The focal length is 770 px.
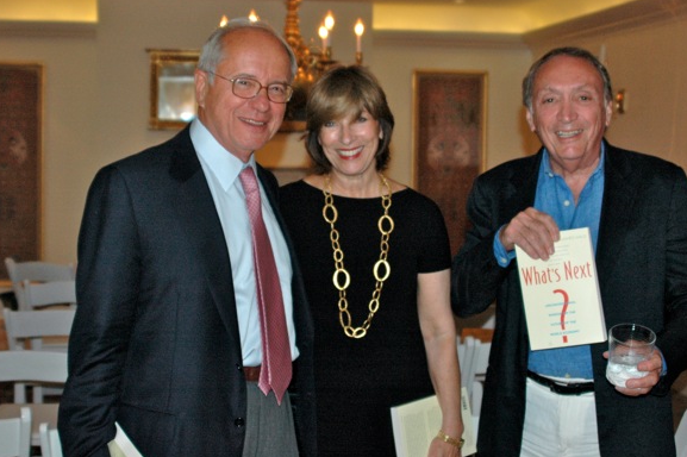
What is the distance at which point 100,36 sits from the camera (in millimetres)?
8259

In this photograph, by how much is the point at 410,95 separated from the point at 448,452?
7313mm

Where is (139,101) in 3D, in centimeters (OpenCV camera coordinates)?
(-223, -139, 841)

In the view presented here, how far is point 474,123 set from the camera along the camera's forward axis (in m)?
9.26

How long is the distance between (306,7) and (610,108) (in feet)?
21.7

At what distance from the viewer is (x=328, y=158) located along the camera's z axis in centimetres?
222

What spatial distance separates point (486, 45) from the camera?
916cm

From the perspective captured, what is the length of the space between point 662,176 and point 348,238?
83 centimetres

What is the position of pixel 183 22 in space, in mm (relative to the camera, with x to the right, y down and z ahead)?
(-1721, -2229, 8290)

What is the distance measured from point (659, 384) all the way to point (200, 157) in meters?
1.24

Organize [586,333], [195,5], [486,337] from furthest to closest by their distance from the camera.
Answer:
1. [195,5]
2. [486,337]
3. [586,333]

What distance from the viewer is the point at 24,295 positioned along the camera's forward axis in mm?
4987

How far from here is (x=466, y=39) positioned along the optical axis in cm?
899

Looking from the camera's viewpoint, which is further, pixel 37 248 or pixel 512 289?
pixel 37 248

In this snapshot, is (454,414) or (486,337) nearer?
(454,414)

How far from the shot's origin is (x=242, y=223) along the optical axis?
1855mm

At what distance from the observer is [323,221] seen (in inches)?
84.9

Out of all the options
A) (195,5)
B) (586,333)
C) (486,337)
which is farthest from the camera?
(195,5)

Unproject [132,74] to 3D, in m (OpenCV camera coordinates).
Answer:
(-2.29, -1.67, 8.34)

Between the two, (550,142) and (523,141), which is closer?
(550,142)

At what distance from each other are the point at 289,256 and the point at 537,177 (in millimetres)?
710

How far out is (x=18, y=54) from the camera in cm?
861

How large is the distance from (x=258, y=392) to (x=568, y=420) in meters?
0.79
